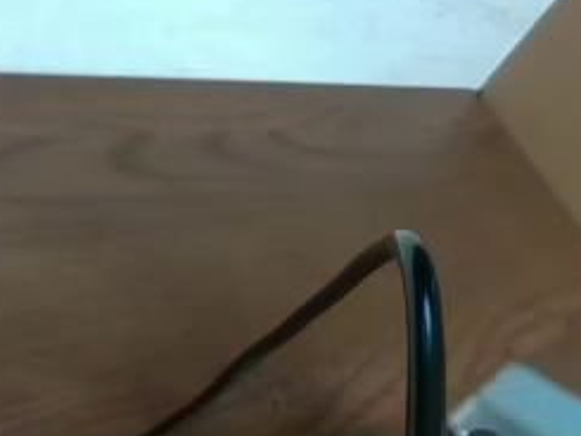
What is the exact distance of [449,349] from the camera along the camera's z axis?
64.9 cm

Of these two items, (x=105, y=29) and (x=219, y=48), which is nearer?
(x=105, y=29)

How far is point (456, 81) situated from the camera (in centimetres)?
96.0

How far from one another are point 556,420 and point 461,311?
0.550m

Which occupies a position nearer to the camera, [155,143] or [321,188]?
[155,143]

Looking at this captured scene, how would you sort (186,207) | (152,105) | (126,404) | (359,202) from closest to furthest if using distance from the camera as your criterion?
(126,404)
(186,207)
(152,105)
(359,202)

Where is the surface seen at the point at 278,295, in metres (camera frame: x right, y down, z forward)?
(-0.006, 0.058, 0.598)

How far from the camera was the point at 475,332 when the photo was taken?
0.679 meters

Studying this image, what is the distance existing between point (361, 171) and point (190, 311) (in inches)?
10.71

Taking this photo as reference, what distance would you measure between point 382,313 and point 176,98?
0.259 meters

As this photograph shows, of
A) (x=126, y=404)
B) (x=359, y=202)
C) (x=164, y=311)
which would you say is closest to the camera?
(x=126, y=404)

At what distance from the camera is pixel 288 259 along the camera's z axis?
2.066 feet

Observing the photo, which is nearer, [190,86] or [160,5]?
[160,5]

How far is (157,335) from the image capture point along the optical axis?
0.525 meters

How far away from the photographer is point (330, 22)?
746mm

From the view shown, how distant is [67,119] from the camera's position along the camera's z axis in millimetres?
614

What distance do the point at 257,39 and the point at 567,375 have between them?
0.429 m

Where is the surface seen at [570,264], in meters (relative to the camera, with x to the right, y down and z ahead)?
(0.319, 0.053, 0.841)

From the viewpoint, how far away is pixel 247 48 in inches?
28.30

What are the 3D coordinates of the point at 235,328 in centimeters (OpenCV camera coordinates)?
(-3.5, 7.7, 55.8)

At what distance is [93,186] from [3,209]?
68 millimetres

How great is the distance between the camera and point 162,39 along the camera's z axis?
659 mm

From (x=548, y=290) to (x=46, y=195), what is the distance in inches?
19.68
